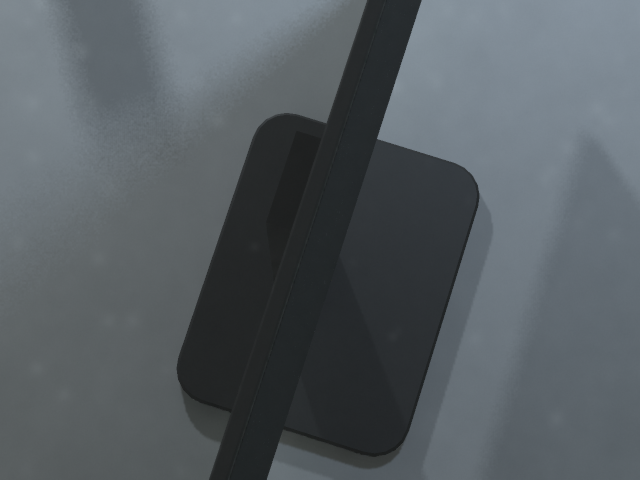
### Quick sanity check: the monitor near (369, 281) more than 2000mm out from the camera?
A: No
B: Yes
A

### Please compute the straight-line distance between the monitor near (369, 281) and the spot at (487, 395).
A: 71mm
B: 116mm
B

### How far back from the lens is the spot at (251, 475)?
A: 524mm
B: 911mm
B

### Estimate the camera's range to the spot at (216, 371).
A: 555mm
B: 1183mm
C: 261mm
B

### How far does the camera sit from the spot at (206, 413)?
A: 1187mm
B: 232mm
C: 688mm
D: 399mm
A

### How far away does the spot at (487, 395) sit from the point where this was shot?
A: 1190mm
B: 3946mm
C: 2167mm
A

